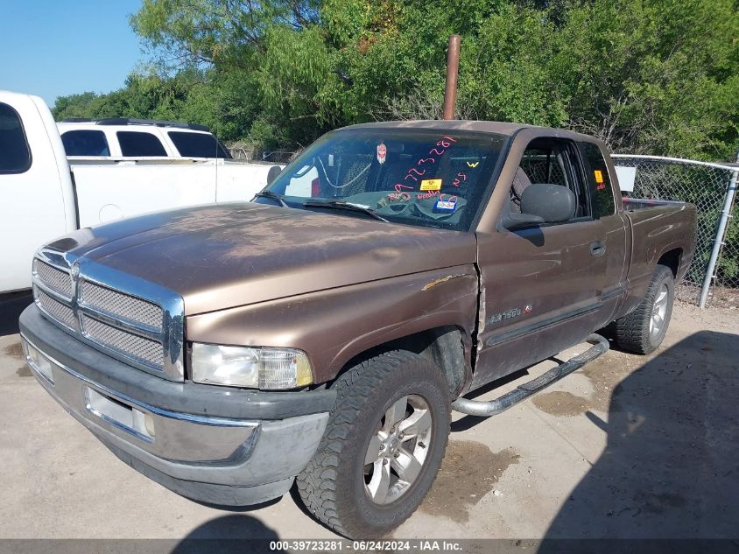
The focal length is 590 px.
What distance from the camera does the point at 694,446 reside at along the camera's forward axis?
13.1ft

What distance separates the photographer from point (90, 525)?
2853 millimetres

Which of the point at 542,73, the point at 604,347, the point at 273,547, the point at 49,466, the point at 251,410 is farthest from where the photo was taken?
the point at 542,73

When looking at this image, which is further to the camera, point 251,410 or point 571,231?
point 571,231

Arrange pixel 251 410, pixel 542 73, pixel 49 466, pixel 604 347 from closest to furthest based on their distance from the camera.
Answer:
pixel 251 410
pixel 49 466
pixel 604 347
pixel 542 73

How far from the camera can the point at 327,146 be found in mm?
4203

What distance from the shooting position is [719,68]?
12213 mm

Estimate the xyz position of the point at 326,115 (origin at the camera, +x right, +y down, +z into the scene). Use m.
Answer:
(-1.34, -5.02, 18.33)

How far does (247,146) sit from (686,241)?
2718 cm

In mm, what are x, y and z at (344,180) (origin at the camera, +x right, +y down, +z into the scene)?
(-161, -620, 3805)

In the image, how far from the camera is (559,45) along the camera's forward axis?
11778 mm

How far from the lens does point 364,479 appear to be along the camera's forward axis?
2.82m

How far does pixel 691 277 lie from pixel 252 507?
24.1 ft

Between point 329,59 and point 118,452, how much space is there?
14.2 metres

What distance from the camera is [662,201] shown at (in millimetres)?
5803

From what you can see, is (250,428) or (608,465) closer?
(250,428)

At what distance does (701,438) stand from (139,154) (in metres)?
9.27

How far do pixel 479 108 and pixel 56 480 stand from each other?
32.3 feet

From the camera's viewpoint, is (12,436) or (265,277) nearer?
(265,277)

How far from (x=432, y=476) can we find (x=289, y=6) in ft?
57.5

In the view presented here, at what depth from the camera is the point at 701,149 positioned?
1174 centimetres

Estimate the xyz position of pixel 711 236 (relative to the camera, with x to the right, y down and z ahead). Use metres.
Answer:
(4.50, -0.53, 7.78)

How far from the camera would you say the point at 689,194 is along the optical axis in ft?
26.6
